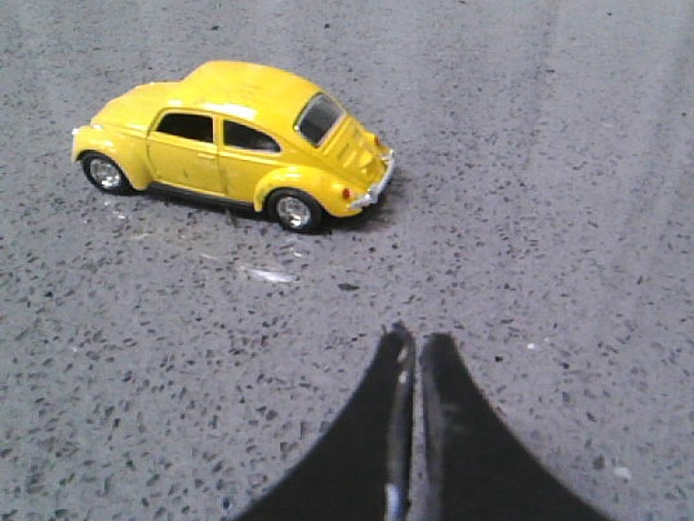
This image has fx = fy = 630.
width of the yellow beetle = 5 centimeters.
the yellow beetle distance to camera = 20 centimeters.
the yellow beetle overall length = 10 centimeters.
